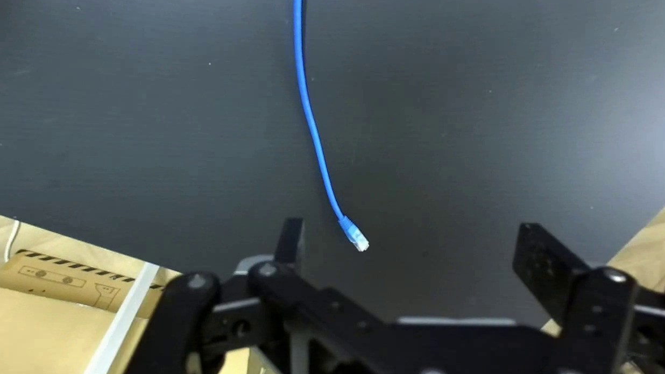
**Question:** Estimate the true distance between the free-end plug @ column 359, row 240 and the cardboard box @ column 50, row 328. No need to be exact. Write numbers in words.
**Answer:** One hundred one centimetres.

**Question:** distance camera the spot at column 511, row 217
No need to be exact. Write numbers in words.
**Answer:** Forty-two centimetres.

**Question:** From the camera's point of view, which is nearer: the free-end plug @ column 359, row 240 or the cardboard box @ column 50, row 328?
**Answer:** The free-end plug.

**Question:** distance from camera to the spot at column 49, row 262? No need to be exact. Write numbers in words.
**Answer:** One hundred twenty centimetres.

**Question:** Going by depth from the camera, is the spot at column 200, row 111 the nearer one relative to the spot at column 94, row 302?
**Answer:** Yes.

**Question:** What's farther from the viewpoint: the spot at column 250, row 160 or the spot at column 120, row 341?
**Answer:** The spot at column 120, row 341.

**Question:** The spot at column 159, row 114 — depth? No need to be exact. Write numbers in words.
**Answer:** Thirty-four centimetres.

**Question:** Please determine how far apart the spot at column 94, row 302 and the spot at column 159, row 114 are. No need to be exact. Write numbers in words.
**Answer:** One hundred six centimetres.

